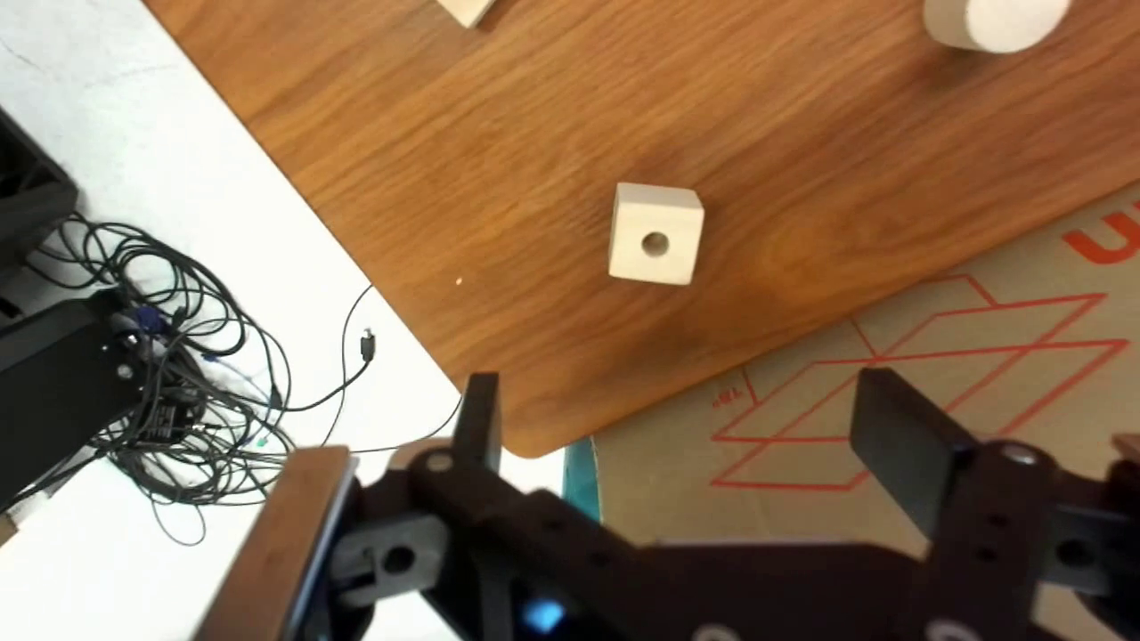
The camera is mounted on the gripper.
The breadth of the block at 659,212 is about 1.3 inches.
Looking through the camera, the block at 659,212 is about 9.3 inches away.
